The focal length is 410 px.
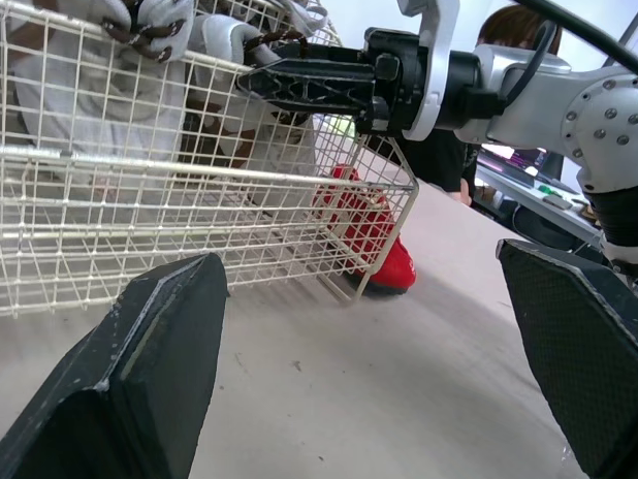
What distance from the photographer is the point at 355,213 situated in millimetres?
344

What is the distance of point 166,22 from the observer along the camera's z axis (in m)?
0.18

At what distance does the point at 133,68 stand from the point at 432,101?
15.7cm

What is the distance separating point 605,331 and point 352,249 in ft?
0.95

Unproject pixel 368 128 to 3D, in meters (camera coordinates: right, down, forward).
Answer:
(0.030, -0.067, 0.249)

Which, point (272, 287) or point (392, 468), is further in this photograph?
point (272, 287)

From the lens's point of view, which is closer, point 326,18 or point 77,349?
point 77,349

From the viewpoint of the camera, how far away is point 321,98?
0.761ft

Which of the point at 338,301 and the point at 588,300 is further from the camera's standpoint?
the point at 338,301

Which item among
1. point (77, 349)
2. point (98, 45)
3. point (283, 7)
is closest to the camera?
point (77, 349)

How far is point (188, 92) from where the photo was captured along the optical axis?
0.23m

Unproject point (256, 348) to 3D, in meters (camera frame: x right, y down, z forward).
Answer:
(-0.037, 0.064, 0.243)

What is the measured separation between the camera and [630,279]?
261 mm

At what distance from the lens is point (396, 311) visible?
33.9 centimetres

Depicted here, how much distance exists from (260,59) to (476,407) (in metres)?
0.25

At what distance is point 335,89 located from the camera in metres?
0.23

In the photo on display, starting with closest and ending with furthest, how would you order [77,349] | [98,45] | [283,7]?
[77,349] < [98,45] < [283,7]

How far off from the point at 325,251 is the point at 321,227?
2.2 cm

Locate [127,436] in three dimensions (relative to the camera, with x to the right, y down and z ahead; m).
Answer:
(-0.027, 0.028, 0.059)

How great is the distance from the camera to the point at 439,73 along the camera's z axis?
22.6cm

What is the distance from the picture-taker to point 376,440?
0.21 meters

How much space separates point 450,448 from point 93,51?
0.27 m

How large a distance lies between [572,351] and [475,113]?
205mm
